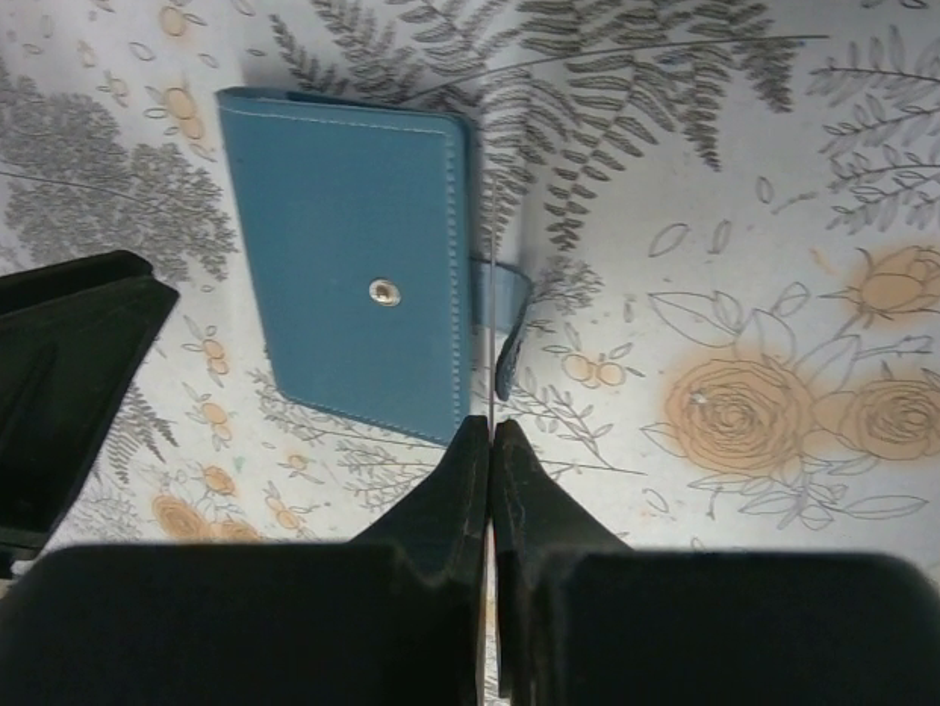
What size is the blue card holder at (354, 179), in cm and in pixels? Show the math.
Actual span ~ 10.2 cm
Edge pixels: (354, 104), (421, 437)
Span in pixels = sqrt((421 - 354)**2 + (437 - 104)**2) = 340 px
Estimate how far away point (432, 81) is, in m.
0.171
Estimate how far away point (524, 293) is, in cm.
19.3
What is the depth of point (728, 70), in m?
0.145
